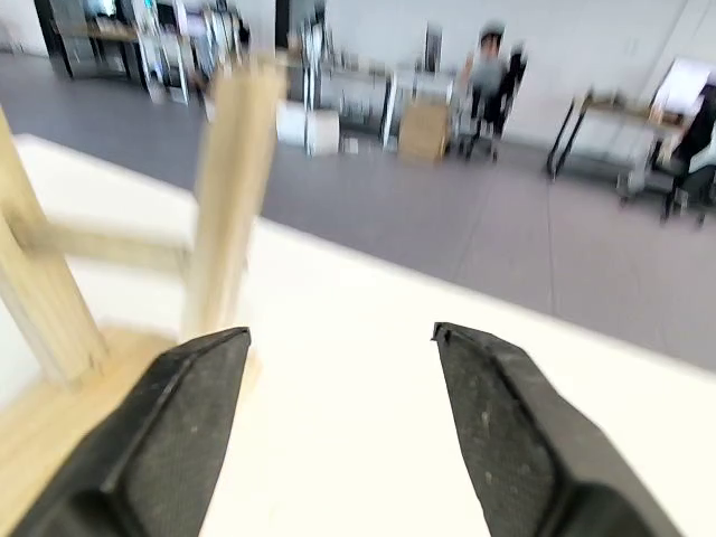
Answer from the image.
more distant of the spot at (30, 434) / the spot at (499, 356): the spot at (30, 434)
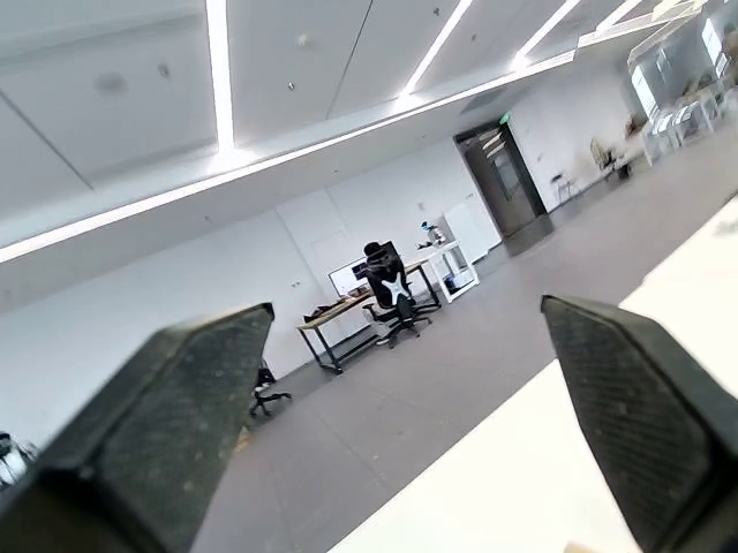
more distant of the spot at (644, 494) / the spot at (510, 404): the spot at (510, 404)
